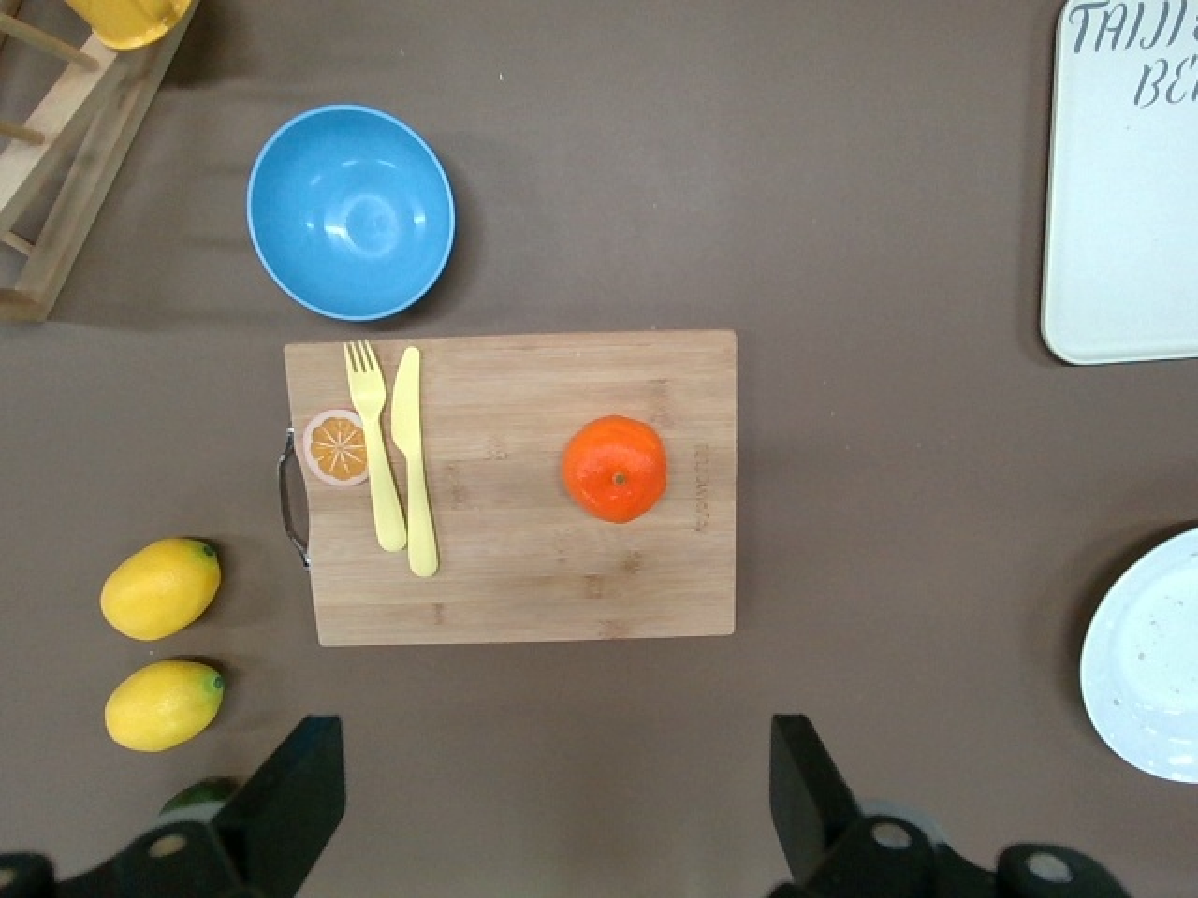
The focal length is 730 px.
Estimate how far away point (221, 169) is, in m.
0.51
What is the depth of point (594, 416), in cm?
53.8
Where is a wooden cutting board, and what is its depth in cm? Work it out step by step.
Pixel: (534, 571)
Edge pixels: (307, 494), (733, 482)
Size in the image = √((733 − 307)² + (494 − 482)²) = 426 px
Real size ≈ 32.2 cm
Distance from the camera = focal length × real size ÷ size in the image = 730 × 32.2 ÷ 426 = 55.2 cm
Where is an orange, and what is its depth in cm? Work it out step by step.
Pixel: (613, 463)
Edge pixels: (579, 430), (653, 504)
Size in the image = √((653 − 579)² + (504 − 430)²) = 105 px
Real size ≈ 7.2 cm
Distance from the camera = focal length × real size ÷ size in the image = 730 × 7.2 ÷ 105 = 50.1 cm
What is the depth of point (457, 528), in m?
0.55
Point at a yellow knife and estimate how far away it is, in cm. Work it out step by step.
Pixel: (405, 397)
Edge pixels: (402, 355), (421, 575)
Size in the image = √((421 − 402)² + (575 − 355)²) = 221 px
Real size ≈ 16.7 cm
Distance from the camera = focal length × real size ÷ size in the image = 730 × 16.7 ÷ 221 = 55.2 cm
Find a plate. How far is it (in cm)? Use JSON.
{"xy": [1142, 637], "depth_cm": 58.2}
